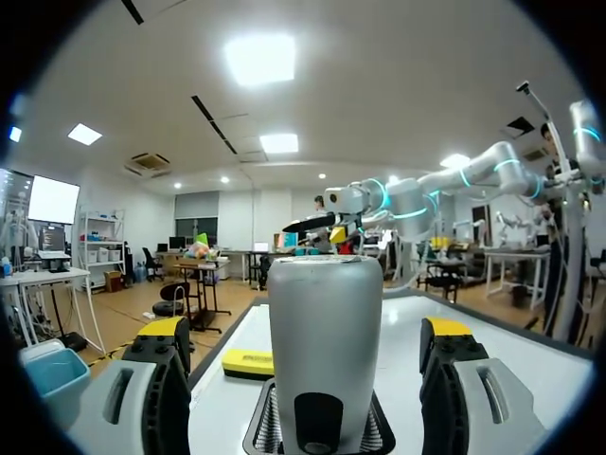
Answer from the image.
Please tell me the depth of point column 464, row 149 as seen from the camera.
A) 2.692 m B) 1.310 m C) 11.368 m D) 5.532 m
A) 2.692 m
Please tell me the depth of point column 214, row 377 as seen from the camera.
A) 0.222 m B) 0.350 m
A) 0.222 m
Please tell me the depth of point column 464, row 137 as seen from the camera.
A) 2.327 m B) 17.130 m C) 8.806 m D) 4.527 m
A) 2.327 m
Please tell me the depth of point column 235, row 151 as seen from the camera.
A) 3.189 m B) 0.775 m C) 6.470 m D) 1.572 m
A) 3.189 m
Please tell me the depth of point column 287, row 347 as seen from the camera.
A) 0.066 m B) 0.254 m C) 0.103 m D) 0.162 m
A) 0.066 m
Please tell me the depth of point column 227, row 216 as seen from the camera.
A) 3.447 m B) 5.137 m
B) 5.137 m
